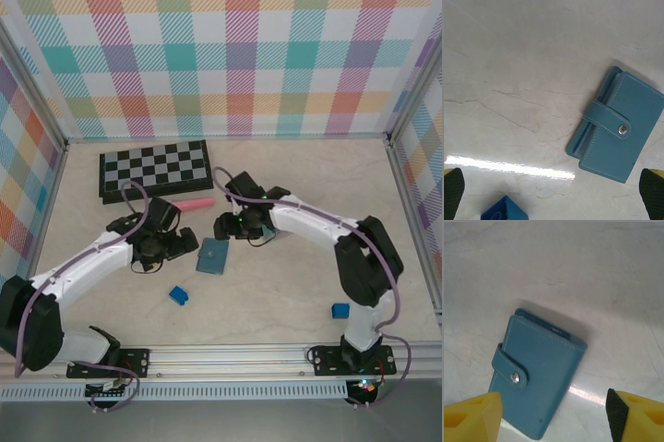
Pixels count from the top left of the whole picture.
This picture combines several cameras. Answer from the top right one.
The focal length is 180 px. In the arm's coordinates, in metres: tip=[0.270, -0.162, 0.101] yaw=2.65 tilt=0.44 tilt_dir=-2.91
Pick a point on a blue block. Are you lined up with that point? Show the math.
Blue block: pixel (504, 211)
Where the gripper would land: (521, 133)
Offset right in the image ≈ -0.020 m
Offset up in the image ≈ -0.070 m
Image right, in the arm's axes = (cos(yaw), sin(yaw)) = (cos(2.65), sin(2.65)) = (-0.882, 0.472)
Image up, in the arm's axes = (-sin(yaw), cos(yaw)) = (-0.472, -0.882)
Move = offset right × image right + offset up × image up = -0.020 × (-0.882, 0.472) + (-0.070) × (-0.472, -0.882) = (0.051, 0.052) m
New position = tip + move = (0.270, -0.162) + (0.051, 0.052) = (0.321, -0.110) m
Length of the move = √(0.051² + 0.052²) = 0.073 m
Lined up (within 0.02 m)? 0.073 ≥ 0.02, so no
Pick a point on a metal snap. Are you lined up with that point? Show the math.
Metal snap: pixel (623, 129)
Where the gripper would land: (521, 133)
Offset right in the image ≈ 0.096 m
Offset up in the image ≈ 0.000 m
Image right, in the arm's axes = (cos(yaw), sin(yaw)) = (cos(2.65), sin(2.65)) = (-0.882, 0.472)
Image up, in the arm's axes = (-sin(yaw), cos(yaw)) = (-0.472, -0.882)
Move = offset right × image right + offset up × image up = 0.096 × (-0.882, 0.472) + 0.000 × (-0.472, -0.882) = (-0.085, 0.045) m
New position = tip + move = (0.270, -0.162) + (-0.085, 0.045) = (0.185, -0.117) m
Length of the move = √((-0.085)² + 0.045²) = 0.096 m
Lined up (within 0.02 m)? 0.096 ≥ 0.02, so no
